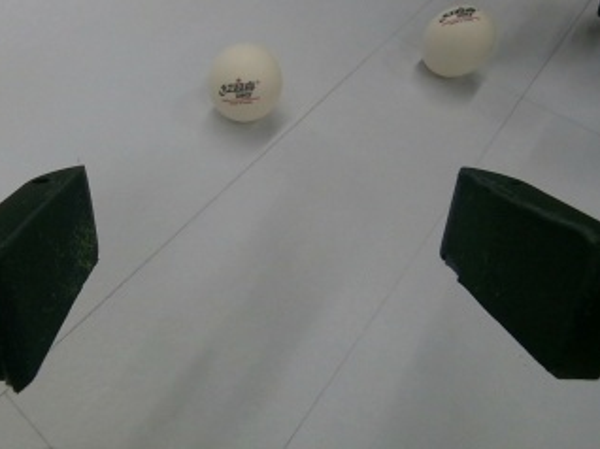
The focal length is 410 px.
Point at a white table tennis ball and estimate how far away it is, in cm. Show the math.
Position in the image: (244, 72)
Edge pixels: (246, 44), (246, 121)
Size in pixels = 121 - 44 = 77 px
True size ~ 3.8 cm
Depth = focal length * true size / size in pixels = 410 * 3.8 / 77 = 20.2 cm
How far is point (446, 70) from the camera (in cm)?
24.7
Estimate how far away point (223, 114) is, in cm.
22.0
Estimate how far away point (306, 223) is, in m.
0.195
